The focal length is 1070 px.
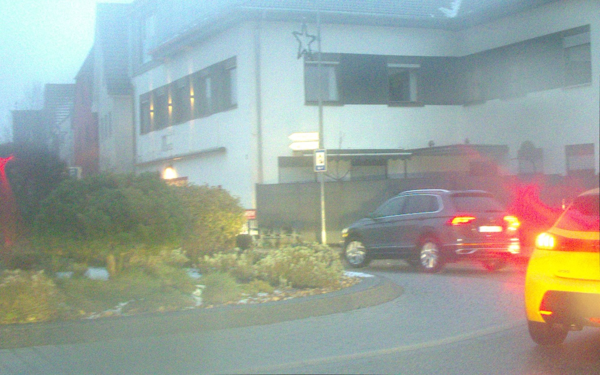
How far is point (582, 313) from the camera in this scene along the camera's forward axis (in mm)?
8424

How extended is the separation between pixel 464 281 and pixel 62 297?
843 cm

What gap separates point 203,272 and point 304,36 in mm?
22308

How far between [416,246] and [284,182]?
1329 cm

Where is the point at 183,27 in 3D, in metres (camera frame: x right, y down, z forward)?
(-4.65, -6.28, 43.53)

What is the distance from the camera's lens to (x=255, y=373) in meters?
8.14

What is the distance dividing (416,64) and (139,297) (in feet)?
87.9

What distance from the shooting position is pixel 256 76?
34.4 meters

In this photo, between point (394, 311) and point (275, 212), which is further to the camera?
point (275, 212)

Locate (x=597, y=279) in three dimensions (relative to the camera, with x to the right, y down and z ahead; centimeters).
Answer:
(237, 75, 846)

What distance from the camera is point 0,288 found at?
9.95 m

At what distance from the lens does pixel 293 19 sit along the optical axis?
34601 mm

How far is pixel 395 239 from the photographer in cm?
2235

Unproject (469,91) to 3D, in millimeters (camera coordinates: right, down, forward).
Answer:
(5968, -3192, 37214)

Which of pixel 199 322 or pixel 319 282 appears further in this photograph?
pixel 319 282

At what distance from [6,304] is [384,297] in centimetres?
480

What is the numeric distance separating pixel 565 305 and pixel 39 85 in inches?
2120

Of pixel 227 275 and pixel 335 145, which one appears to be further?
pixel 335 145

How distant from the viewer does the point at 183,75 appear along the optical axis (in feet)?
138

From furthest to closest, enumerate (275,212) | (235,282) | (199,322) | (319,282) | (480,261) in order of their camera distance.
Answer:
(275,212) → (480,261) → (319,282) → (235,282) → (199,322)

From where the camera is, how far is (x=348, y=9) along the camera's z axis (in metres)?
35.0

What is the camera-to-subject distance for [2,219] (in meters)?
13.1

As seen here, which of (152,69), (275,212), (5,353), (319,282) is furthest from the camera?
(152,69)
